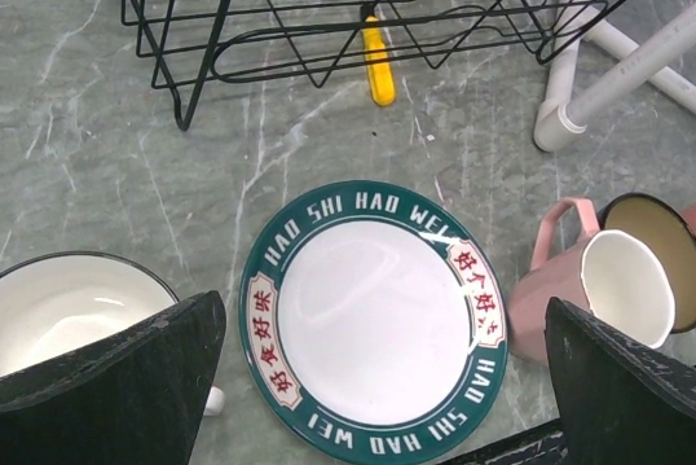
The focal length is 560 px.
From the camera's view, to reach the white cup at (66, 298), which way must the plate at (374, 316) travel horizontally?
left
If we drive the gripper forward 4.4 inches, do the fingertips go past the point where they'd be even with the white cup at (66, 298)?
yes
